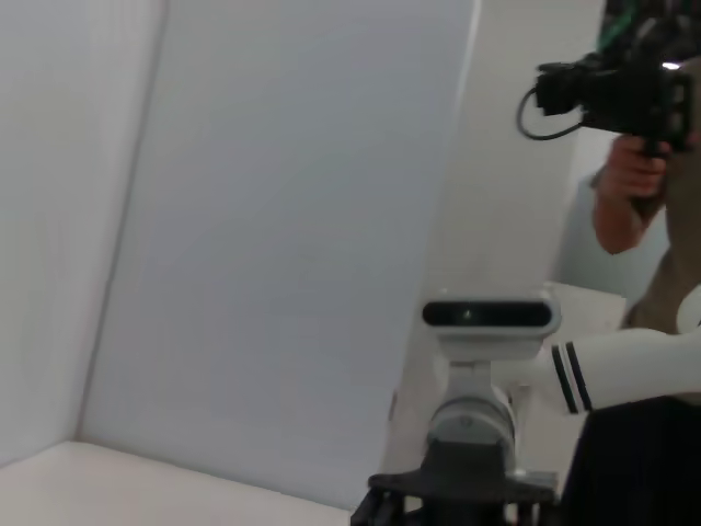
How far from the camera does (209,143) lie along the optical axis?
32.44 inches

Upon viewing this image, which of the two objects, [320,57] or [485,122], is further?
[485,122]

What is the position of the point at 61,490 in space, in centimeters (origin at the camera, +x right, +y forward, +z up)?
(-29.7, 71.3, -23.8)

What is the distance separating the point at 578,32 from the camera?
3.852 feet

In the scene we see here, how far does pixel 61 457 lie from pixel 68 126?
389mm

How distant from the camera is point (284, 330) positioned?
0.824 meters

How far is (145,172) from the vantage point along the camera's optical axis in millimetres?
827

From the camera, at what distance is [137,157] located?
0.826 m

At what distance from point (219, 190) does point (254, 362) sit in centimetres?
21.8

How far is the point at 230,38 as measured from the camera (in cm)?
82.1

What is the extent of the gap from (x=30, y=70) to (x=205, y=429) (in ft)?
1.500

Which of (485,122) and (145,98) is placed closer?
(145,98)

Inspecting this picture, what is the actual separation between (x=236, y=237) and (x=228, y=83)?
18.8cm

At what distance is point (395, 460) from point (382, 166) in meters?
0.369

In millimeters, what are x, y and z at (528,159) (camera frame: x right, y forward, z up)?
(328, 1185, 189)

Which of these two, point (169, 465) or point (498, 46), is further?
point (498, 46)

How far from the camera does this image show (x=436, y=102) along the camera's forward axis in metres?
0.806

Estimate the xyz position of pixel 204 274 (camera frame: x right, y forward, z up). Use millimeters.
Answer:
(-173, 832, -11)

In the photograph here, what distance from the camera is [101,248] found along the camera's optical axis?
0.803m

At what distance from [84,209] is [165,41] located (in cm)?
23.6

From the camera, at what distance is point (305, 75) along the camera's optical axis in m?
0.817
